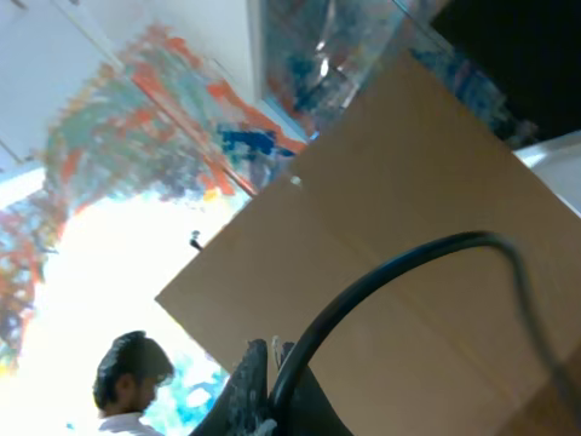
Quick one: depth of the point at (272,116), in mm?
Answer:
2365
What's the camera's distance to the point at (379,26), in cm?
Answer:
222.2
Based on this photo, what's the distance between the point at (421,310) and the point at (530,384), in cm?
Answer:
30.0
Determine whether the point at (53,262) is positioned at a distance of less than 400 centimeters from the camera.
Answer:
yes
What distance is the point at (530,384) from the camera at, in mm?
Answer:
895
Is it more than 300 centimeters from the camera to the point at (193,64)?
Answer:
no
